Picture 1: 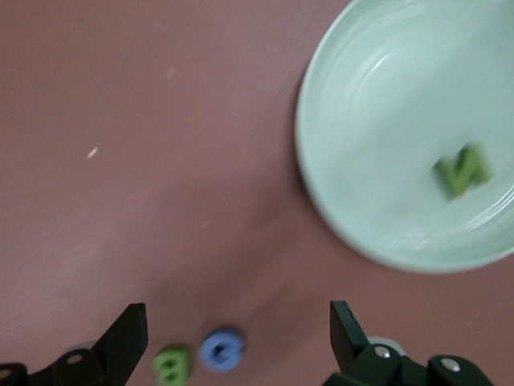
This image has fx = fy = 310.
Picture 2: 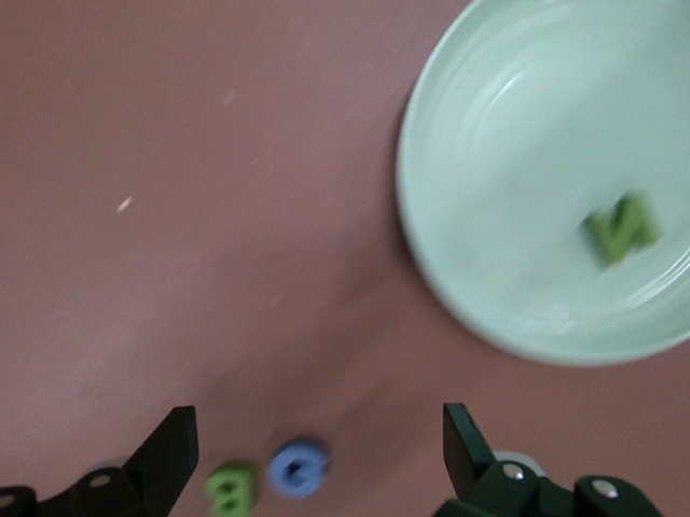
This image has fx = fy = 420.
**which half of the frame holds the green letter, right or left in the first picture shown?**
right

